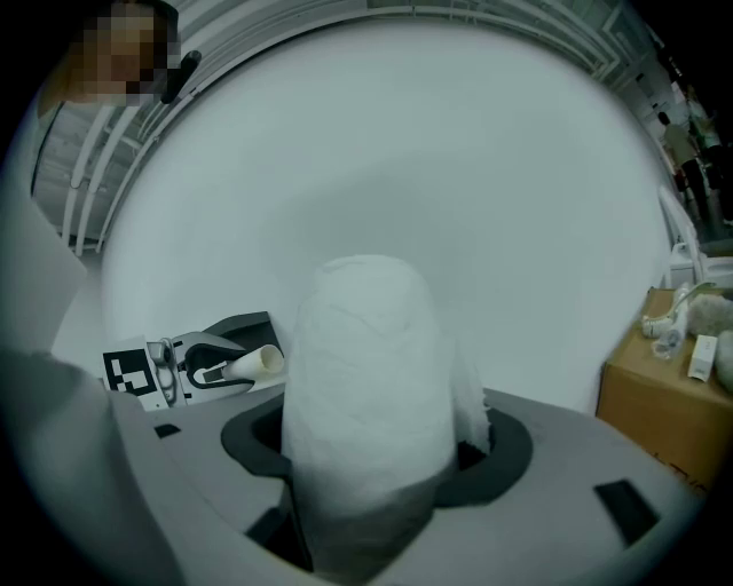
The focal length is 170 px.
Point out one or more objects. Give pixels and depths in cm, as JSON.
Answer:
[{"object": "roll", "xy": [367, 413], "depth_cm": 5.2}]

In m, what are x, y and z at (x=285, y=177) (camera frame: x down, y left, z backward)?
(-0.243, 0.178, -0.304)

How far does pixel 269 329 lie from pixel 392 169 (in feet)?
1.260

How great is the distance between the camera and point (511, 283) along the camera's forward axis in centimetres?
26.6

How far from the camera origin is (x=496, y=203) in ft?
0.883

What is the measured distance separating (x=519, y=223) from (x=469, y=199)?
0.383 feet

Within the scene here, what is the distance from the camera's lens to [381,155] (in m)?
0.289

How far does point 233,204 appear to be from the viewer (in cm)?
31.4

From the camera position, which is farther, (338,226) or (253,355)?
(338,226)

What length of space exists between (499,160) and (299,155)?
0.439 metres

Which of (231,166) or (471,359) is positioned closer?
(471,359)

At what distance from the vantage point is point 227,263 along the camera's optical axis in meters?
0.311

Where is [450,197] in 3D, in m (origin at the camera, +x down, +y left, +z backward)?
(-0.176, -0.148, -0.277)

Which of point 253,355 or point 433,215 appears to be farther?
point 433,215

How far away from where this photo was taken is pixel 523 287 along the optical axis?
263mm

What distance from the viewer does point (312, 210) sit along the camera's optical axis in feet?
0.977

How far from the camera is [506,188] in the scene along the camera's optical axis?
10.50 inches

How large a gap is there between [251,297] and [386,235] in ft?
0.939
